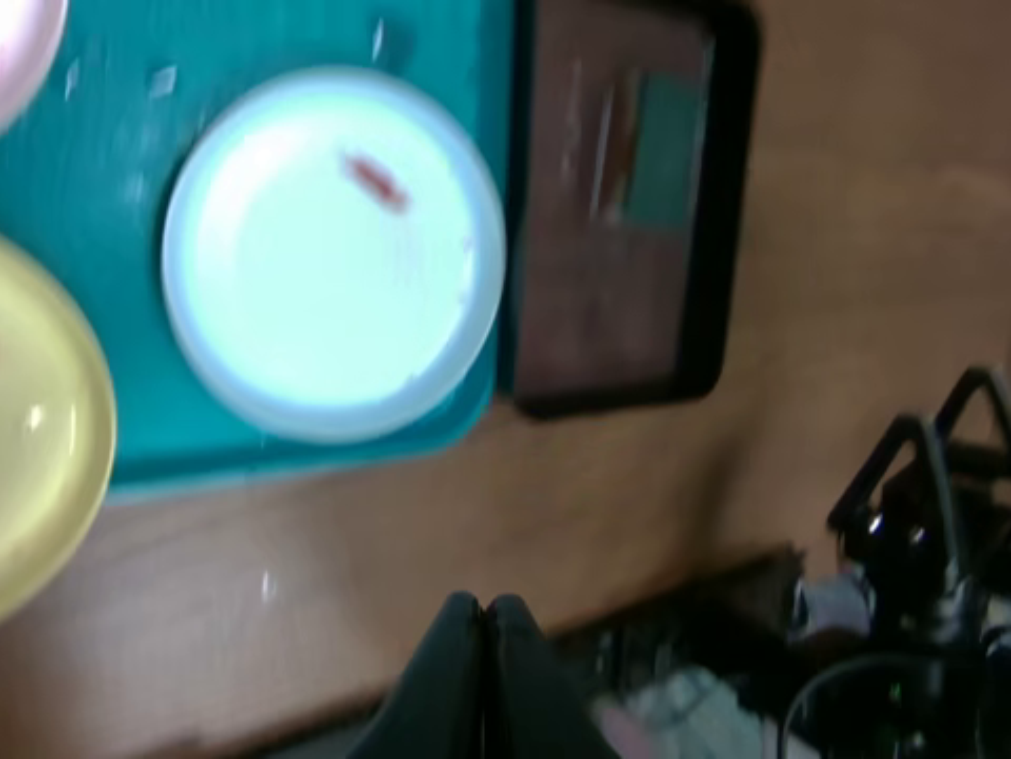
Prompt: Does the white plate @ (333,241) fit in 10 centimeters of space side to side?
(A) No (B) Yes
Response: (A) No

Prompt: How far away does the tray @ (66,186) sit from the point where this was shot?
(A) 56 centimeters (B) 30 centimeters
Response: (B) 30 centimeters

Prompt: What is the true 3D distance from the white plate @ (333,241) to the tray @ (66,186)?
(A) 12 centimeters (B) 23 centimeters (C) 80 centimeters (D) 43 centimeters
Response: (A) 12 centimeters

